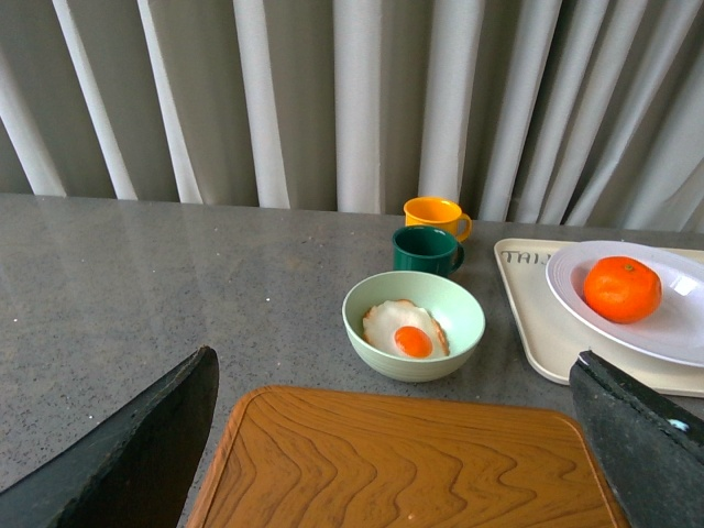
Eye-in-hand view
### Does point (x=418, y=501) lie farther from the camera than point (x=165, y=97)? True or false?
False

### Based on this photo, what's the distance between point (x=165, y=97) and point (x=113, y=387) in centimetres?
41.1 cm

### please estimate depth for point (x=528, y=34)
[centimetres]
53.6 cm

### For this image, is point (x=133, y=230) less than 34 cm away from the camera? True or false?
False

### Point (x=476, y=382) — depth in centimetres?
40.8 cm

